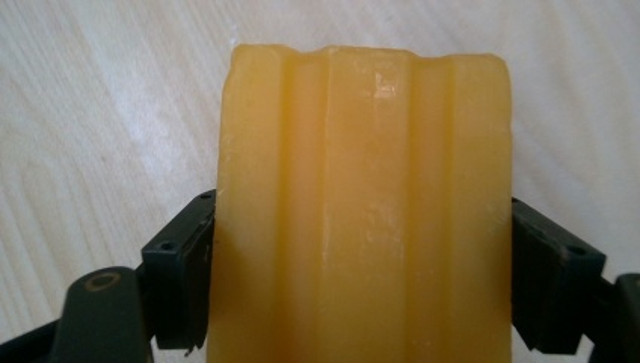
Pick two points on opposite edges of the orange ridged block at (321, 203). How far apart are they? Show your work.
Real size ≈ 6.9 cm
Edges: (216, 203), (510, 203)
Size in pixels = 510 - 216 = 294 px
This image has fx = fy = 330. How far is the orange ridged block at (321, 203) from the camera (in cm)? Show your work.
Depth = focal length · real size / size in pixels = 330 · 6.9 / 294 = 7.7 cm
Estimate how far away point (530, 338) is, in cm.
7.2
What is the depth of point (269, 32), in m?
0.117
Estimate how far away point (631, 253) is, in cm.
11.2
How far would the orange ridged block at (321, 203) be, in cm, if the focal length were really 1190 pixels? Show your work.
Depth = focal length · real size / size in pixels = 1190 · 6.9 / 294 = 27.9 cm
